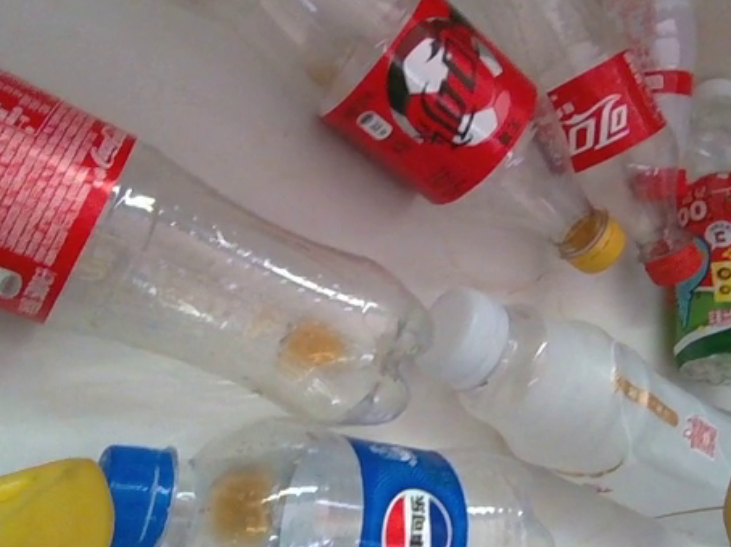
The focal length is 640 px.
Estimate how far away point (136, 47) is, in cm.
24.3
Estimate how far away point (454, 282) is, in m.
0.31
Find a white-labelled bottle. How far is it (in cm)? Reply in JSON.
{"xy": [578, 407], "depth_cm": 25.2}
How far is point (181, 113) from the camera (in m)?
0.25
